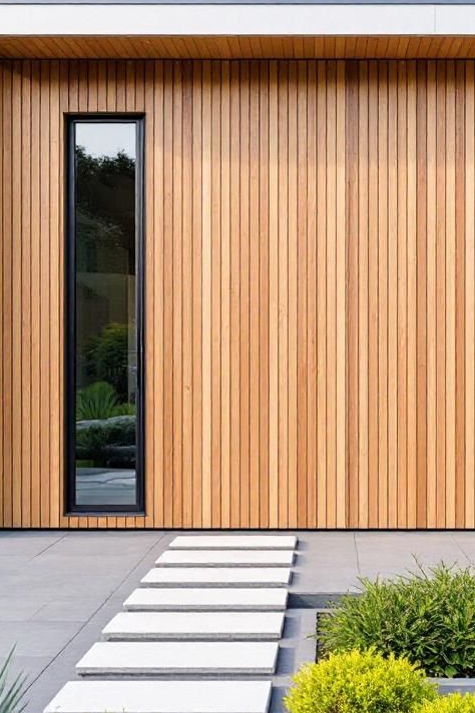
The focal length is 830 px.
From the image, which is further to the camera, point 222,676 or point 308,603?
point 308,603

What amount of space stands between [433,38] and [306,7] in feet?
3.06

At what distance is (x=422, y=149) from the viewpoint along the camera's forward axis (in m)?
6.17

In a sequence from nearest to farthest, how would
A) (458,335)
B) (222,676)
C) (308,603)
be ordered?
(222,676)
(308,603)
(458,335)

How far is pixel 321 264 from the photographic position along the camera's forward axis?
249 inches

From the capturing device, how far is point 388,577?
503 cm

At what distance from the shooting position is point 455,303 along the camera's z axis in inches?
245

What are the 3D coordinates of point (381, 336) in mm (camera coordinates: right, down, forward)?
(1101, -152, 6290)

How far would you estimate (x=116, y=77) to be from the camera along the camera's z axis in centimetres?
631

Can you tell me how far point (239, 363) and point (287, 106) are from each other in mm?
2007

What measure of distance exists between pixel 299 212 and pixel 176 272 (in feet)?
3.43

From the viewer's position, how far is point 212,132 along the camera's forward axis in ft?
20.7

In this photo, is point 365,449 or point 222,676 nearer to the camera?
point 222,676

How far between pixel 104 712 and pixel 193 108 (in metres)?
4.39

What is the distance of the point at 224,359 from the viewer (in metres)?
6.40

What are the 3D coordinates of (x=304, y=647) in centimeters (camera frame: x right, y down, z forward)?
(32, 136, 402)

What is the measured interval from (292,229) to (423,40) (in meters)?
1.70

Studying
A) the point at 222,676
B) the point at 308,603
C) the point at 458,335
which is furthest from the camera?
the point at 458,335

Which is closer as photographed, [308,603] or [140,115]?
[308,603]

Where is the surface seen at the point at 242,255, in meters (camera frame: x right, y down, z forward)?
(0.04, -0.78, 6.37)

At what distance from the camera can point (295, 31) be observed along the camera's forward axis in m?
5.68

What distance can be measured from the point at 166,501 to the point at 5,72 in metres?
3.49

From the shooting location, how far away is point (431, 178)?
6196 millimetres
